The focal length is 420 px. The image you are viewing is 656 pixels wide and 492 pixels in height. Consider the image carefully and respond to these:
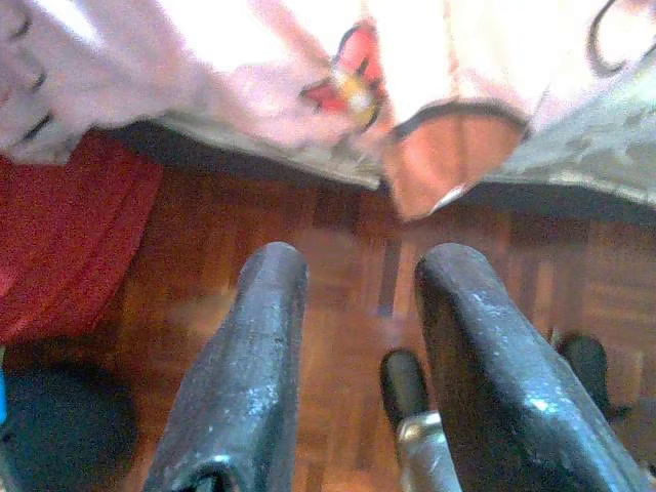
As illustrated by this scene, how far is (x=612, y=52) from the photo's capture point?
0.22 meters

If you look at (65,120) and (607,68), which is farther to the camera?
(65,120)

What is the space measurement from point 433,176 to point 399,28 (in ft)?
0.29

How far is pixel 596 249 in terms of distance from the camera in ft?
2.14

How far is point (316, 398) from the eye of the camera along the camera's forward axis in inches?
25.73

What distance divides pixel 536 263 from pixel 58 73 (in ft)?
2.14

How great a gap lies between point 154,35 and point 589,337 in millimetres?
696

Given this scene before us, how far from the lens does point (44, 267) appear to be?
1.510ft

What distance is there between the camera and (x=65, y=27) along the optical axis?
0.743ft

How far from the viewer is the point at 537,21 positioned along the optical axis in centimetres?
21.5

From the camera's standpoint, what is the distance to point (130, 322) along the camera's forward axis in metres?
0.68

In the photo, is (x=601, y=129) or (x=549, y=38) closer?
(x=549, y=38)

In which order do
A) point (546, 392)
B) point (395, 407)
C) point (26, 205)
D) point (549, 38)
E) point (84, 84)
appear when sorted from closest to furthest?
point (546, 392) < point (549, 38) < point (84, 84) < point (26, 205) < point (395, 407)

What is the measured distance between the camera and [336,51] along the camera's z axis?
0.22 metres

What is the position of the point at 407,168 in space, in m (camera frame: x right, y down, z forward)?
(0.048, -0.049, 0.262)

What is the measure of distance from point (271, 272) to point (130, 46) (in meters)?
0.22

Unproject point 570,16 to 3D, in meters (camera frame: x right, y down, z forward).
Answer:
(0.125, -0.120, 0.213)

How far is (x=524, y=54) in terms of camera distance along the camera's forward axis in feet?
0.73

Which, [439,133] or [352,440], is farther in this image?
[352,440]

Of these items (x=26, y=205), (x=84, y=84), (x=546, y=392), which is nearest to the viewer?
(x=546, y=392)

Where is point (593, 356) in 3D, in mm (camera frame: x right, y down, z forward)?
(399, 168, 621)

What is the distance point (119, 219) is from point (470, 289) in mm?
606

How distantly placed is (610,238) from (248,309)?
74.1 cm
